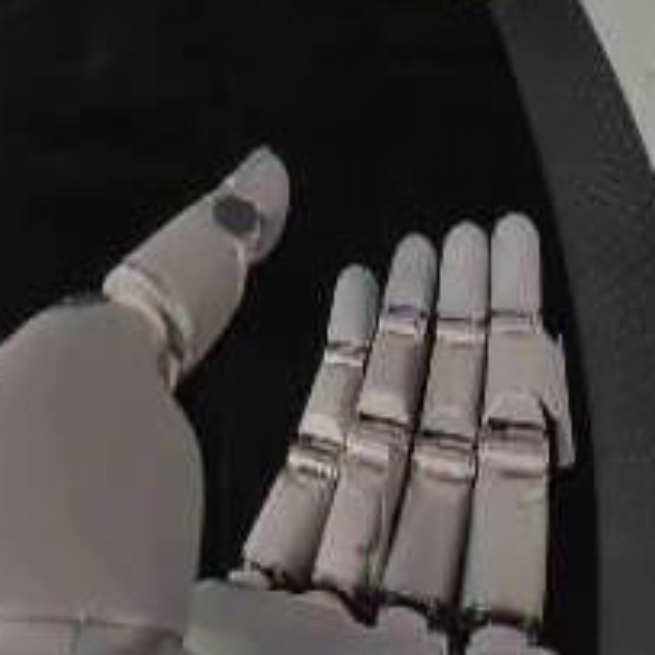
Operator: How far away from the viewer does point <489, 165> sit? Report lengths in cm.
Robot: 74.7 centimetres
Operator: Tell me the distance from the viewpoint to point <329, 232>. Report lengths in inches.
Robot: 28.3 inches
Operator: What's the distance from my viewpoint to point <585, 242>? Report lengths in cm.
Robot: 32.5 centimetres
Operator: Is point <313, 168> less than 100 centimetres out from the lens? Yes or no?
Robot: yes
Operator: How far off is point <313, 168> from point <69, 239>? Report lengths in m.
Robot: 0.475 metres
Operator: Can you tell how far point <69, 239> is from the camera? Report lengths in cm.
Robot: 72.5 centimetres
